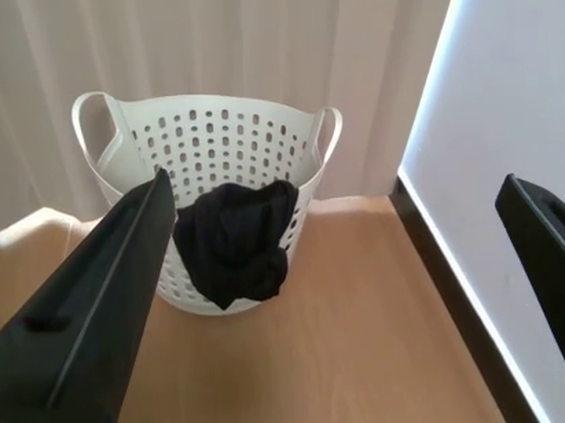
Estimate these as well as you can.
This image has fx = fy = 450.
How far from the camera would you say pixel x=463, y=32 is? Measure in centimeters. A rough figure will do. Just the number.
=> 84
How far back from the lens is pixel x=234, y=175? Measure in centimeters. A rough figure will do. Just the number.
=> 105
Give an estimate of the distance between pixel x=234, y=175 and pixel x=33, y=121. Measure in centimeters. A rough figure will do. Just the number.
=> 42
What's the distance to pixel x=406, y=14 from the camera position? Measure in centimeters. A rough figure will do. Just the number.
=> 85
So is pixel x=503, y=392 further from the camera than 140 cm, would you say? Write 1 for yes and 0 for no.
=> 0
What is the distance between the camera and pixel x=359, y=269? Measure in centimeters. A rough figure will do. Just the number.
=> 103
